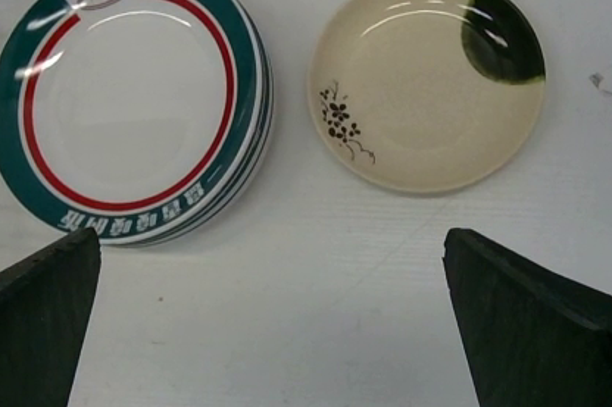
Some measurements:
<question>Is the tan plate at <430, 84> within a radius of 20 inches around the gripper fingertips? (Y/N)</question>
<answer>Y.</answer>
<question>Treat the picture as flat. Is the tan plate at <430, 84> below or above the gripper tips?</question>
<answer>Above.</answer>
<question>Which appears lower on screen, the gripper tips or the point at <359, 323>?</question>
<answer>The point at <359, 323>.</answer>
